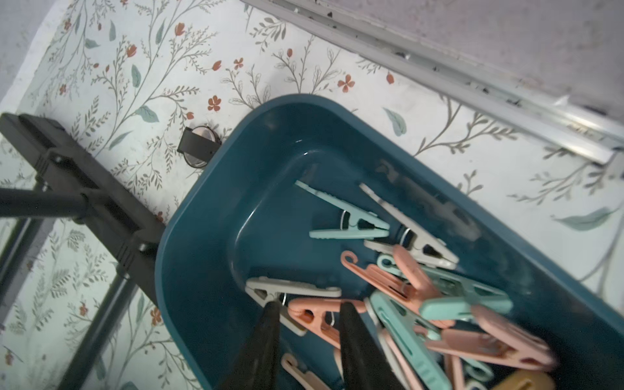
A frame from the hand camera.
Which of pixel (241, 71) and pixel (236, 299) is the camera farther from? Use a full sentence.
Given pixel (241, 71) and pixel (236, 299), the farther one from the lens is pixel (241, 71).
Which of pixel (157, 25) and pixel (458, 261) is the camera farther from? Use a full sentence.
Given pixel (157, 25) and pixel (458, 261), the farther one from the lens is pixel (157, 25).
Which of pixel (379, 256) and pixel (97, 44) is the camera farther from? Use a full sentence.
Given pixel (379, 256) and pixel (97, 44), the farther one from the lens is pixel (97, 44).
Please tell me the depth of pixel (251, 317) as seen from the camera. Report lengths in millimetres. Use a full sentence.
Pixel (251, 317) appears at a camera distance of 175 mm.
